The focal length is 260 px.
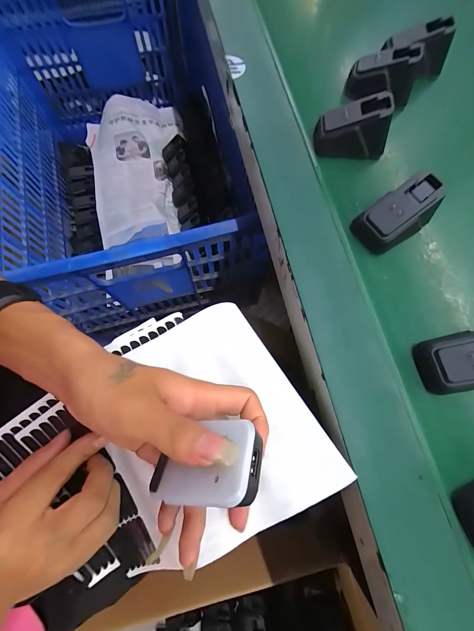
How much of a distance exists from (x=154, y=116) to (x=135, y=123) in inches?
2.29

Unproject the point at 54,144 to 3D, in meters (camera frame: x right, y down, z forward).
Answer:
(-0.489, -0.460, 0.709)

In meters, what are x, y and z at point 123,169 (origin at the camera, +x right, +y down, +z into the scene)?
(-0.274, -0.354, 0.637)

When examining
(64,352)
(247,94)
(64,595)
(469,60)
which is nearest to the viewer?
(64,352)

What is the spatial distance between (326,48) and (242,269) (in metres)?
0.84

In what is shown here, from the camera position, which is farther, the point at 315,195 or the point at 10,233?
the point at 10,233

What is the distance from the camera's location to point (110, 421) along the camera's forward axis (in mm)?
145

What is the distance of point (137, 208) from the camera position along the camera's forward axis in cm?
61.6

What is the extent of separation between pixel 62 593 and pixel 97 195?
0.69 metres

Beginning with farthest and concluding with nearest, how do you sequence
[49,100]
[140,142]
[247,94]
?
[49,100], [140,142], [247,94]

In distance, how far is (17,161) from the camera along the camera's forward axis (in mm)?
548

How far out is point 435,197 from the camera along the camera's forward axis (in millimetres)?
214

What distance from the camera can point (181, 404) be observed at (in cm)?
16.1

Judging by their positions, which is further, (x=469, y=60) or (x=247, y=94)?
(x=469, y=60)

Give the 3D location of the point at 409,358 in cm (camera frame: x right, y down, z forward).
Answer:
(14.2, 3.6, 21.8)

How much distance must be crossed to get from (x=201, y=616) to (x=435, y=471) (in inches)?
23.70

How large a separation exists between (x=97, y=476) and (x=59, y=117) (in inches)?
38.17

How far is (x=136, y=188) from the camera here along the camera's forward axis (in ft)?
2.06

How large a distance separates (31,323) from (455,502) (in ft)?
1.08

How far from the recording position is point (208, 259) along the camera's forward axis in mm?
428

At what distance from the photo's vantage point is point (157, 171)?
2.124 feet

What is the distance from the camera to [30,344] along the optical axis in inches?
7.60
